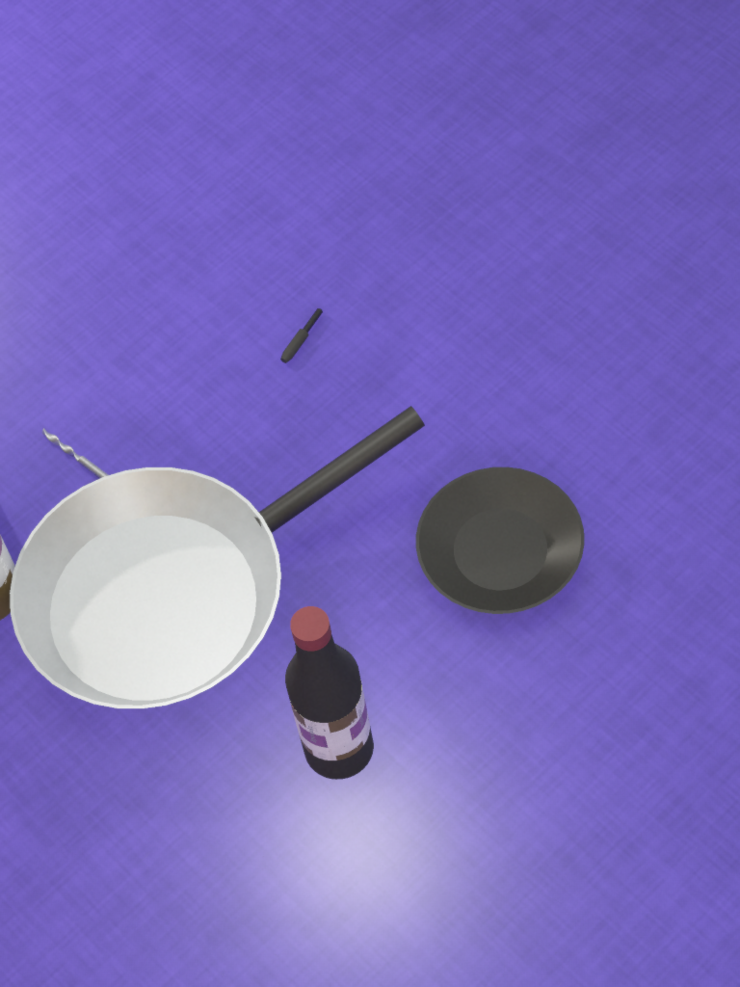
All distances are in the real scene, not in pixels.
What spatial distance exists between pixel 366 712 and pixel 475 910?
18.3 centimetres

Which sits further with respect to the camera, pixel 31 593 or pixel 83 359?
pixel 83 359

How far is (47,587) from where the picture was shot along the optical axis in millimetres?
1940

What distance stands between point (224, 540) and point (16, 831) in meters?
0.321

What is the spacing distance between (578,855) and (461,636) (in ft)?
0.739

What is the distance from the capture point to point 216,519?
6.427ft

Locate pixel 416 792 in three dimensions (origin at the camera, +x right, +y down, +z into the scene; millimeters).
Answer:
(39, 252, 1822)

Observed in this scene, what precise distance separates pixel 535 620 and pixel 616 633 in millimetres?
72

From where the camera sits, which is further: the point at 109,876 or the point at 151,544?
the point at 151,544

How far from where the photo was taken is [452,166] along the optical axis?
216.1cm

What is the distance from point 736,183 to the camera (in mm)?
2120

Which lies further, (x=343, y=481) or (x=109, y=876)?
(x=343, y=481)

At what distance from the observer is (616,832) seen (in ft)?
5.870

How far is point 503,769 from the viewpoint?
5.991 ft

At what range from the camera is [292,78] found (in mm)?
2238

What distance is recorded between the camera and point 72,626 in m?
1.926

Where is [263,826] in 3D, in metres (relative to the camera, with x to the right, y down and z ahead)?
(-0.090, 0.280, 1.818)

